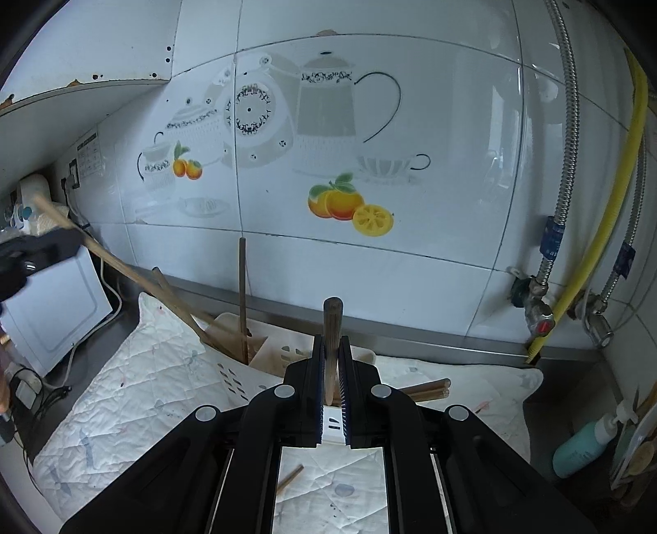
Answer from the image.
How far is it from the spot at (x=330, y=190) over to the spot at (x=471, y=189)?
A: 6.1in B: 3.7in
A: 6.1in
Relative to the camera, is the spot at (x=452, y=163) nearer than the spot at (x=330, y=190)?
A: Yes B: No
A: Yes
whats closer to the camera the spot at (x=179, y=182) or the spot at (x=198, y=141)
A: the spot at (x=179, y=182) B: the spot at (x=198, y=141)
B: the spot at (x=198, y=141)
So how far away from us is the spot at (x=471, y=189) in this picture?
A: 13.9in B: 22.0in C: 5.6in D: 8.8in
D: 8.8in
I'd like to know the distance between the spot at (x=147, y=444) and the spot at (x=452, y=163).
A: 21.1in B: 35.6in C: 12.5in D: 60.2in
A: 21.1in
